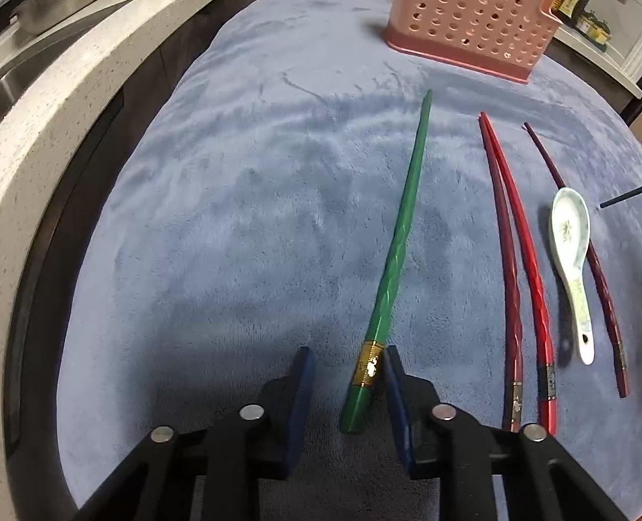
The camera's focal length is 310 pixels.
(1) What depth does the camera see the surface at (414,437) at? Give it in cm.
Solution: roughly 6.6 cm
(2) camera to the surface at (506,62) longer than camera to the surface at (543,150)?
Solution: yes
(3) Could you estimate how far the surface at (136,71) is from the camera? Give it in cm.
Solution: roughly 21.3 cm
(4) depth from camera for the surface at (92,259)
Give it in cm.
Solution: roughly 14.0 cm
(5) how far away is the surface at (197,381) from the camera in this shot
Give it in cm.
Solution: roughly 11.2 cm
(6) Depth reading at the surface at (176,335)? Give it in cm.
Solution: roughly 11.8 cm
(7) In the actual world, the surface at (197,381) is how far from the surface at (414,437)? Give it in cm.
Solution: roughly 8.9 cm
